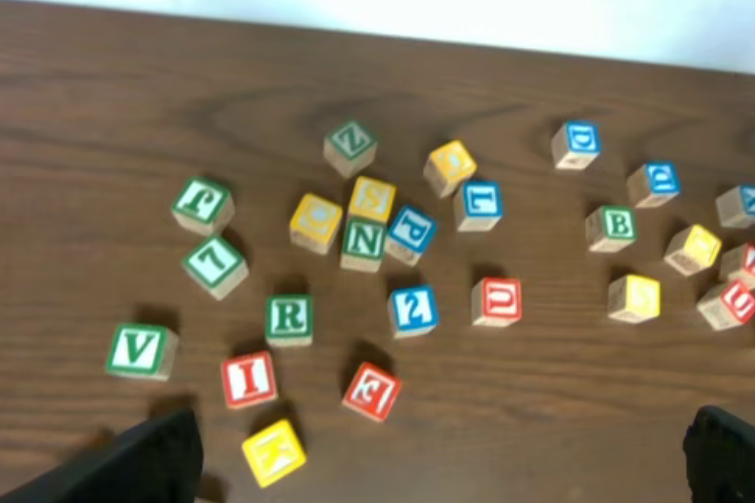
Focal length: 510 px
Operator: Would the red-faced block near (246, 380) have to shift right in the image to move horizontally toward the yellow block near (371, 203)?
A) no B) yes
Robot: B) yes
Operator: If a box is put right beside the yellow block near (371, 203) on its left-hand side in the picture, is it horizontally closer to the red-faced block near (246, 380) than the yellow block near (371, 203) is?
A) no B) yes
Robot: B) yes
